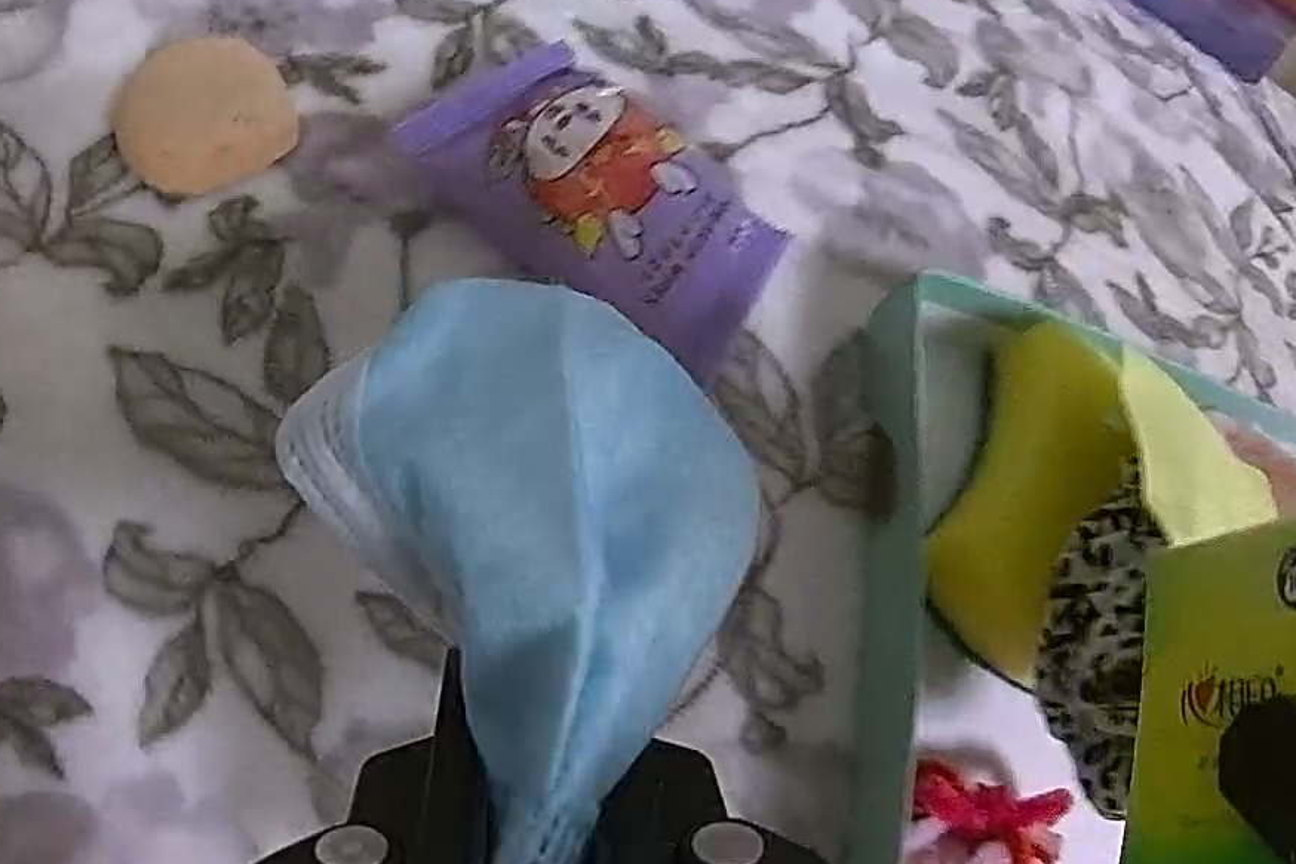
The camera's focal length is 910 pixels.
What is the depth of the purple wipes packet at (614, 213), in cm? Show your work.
Real size: about 9.9 cm
Edge pixels: (448, 89), (747, 313)
Apparent size = sqrt((747 - 448)^2 + (313 - 89)^2) = 374 px
Depth = focal length * real size / apparent size = 910 * 9.9 / 374 = 24.1 cm
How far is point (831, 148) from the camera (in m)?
0.28
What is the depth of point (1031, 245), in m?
0.29
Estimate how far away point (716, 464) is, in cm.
10.6
